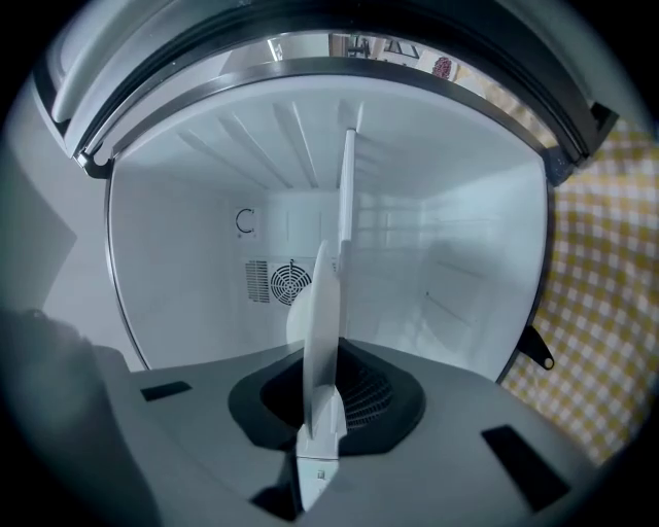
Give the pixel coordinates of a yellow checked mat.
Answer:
[607, 310]

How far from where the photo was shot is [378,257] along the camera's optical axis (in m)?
0.278

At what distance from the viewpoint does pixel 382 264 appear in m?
0.280

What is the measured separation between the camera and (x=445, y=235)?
0.210 meters

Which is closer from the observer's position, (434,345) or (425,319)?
(434,345)

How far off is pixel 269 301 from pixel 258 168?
24.0cm

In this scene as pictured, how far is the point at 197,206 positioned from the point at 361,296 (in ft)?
1.055

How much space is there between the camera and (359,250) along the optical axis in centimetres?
27.7

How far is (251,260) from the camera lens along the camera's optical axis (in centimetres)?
28.5

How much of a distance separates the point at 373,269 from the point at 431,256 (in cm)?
10.8

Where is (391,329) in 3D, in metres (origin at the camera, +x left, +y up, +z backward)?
(-0.132, -0.142, -0.304)

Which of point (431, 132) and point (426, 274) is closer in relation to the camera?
point (431, 132)

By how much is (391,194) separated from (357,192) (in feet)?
0.193

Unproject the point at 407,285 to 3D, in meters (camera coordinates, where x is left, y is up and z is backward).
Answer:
(-0.151, -0.044, -0.285)

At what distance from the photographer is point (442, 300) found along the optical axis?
21.3cm

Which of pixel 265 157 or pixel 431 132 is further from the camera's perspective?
pixel 265 157

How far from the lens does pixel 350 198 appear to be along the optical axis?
11.4cm

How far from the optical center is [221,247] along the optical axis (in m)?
0.257

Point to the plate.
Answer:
[321,318]
